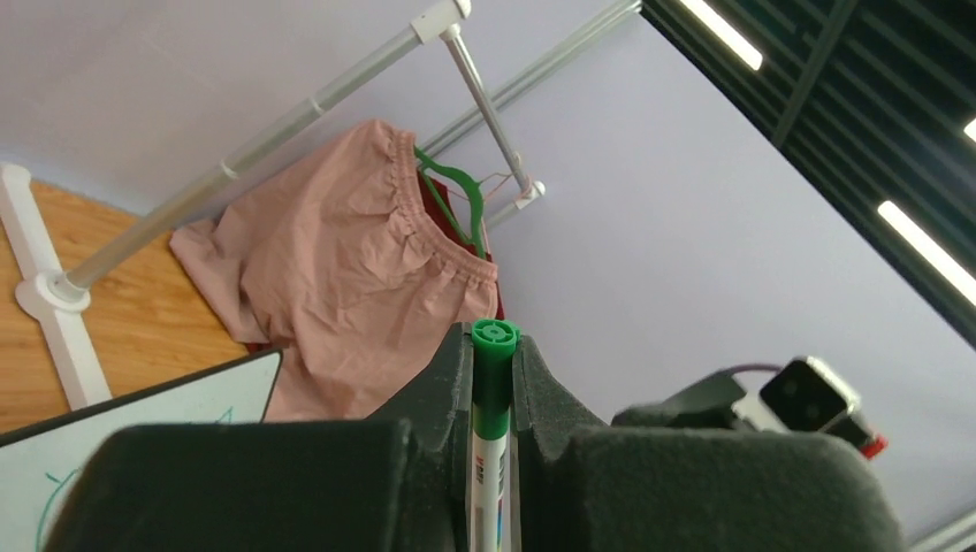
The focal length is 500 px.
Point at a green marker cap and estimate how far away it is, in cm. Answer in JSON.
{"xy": [496, 334], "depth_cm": 12.8}
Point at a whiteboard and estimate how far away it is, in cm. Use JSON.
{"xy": [221, 396], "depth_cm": 43.7}
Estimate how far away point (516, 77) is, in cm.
100.7
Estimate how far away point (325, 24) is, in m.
0.706
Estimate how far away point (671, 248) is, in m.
0.869
